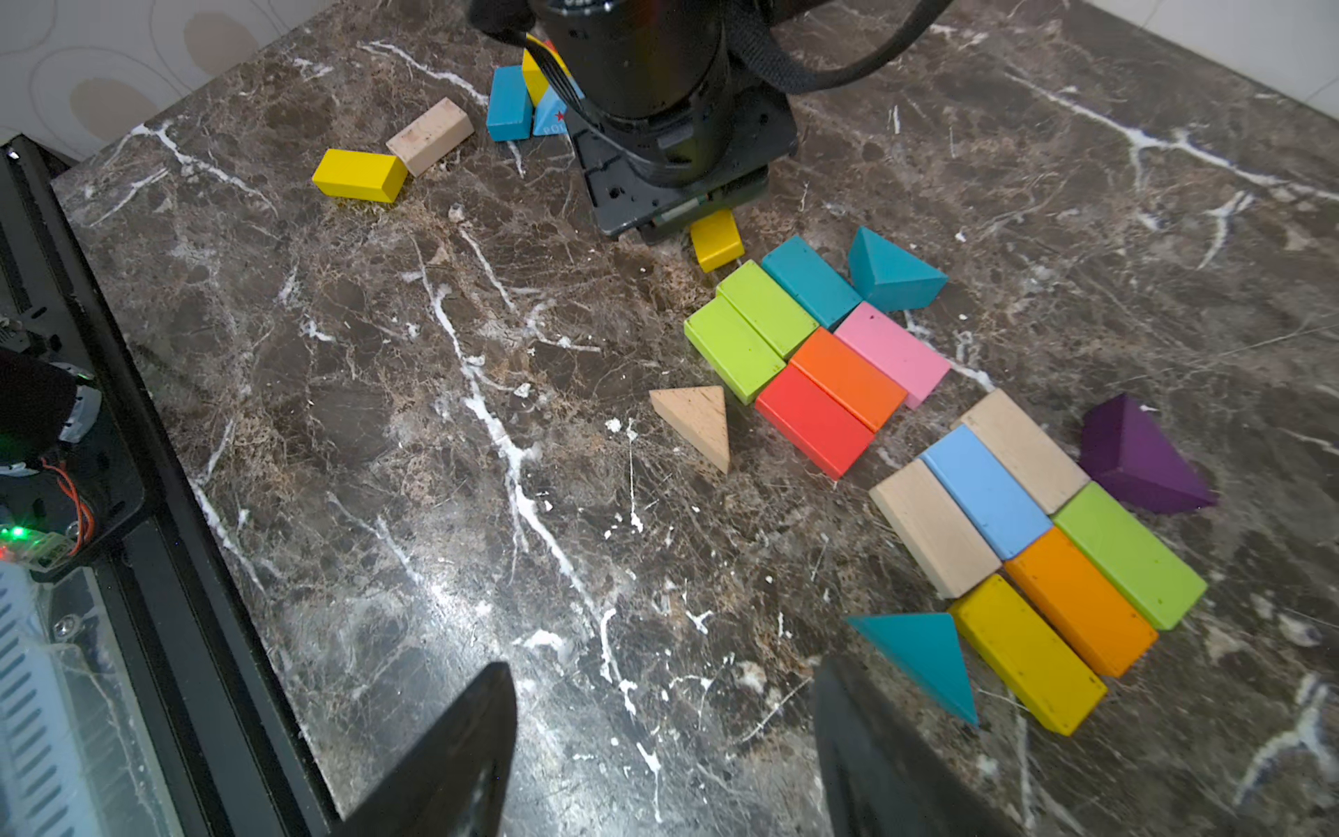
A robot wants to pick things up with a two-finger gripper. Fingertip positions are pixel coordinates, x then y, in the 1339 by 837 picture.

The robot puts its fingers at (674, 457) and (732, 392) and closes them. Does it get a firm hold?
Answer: Yes

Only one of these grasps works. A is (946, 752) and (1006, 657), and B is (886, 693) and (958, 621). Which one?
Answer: B

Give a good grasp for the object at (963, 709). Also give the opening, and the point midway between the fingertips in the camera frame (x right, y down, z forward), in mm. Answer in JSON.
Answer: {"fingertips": [[880, 686], [942, 600]], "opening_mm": 50, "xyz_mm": [117, 102, 225]}

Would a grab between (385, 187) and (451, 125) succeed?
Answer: No

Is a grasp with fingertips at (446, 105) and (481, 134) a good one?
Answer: No

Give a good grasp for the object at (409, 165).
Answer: [[382, 148], [404, 209]]

